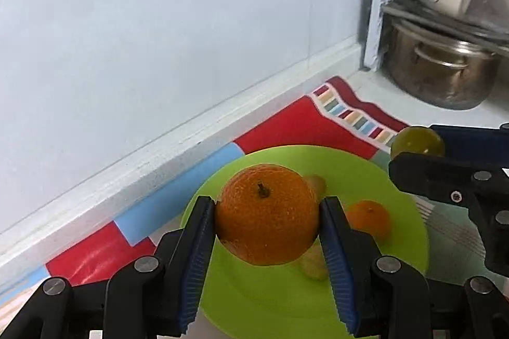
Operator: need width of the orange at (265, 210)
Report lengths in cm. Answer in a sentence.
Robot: The orange at (265, 210) measures 3.5 centimeters across.
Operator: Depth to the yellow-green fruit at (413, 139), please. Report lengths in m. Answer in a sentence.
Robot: The yellow-green fruit at (413, 139) appears at a camera distance of 0.141 meters.
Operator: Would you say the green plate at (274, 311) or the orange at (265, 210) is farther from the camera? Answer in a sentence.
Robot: Comparing the orange at (265, 210) and the green plate at (274, 311), the more distant object is the green plate.
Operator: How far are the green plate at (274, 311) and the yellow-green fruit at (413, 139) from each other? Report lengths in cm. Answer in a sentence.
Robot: The segment joining the green plate at (274, 311) and the yellow-green fruit at (413, 139) has a length of 16.7 centimeters.
